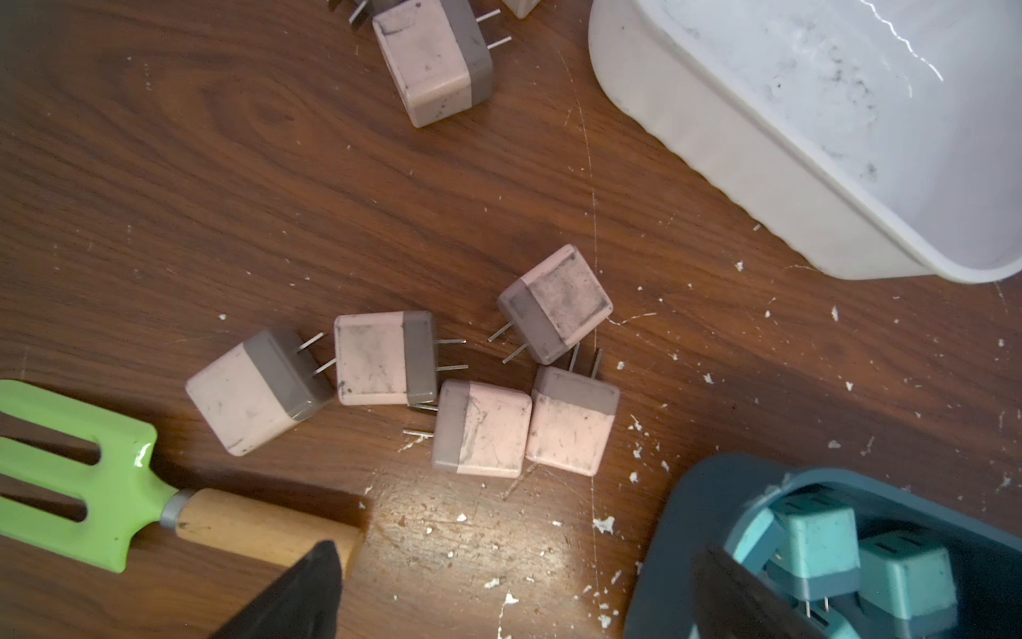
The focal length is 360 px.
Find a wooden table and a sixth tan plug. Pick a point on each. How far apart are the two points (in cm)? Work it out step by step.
Wooden table: at (167, 194), depth ≈ 17.2 cm
Sixth tan plug: at (430, 60), depth ≈ 16.0 cm
Difference in the image plane ≈ 13.9 cm
Depth difference = 17.2 - 16.0 = 1.2 cm
Distance = √(difference in the image plane² + depth difference²) = √(13.9² + 1.2²) = 14.0 cm
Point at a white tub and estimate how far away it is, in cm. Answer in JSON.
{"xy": [718, 145], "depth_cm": 17.2}
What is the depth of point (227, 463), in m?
0.180
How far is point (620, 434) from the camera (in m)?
0.209
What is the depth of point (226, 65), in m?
0.173
